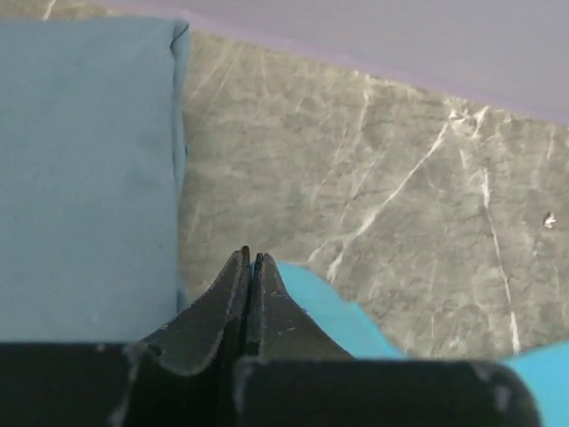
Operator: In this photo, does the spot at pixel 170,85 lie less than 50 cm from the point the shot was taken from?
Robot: Yes
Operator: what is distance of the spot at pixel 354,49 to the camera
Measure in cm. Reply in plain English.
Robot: It's roughly 35.6 cm from the lens.
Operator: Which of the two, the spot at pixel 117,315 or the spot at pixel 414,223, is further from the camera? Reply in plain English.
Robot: The spot at pixel 414,223 is further away.
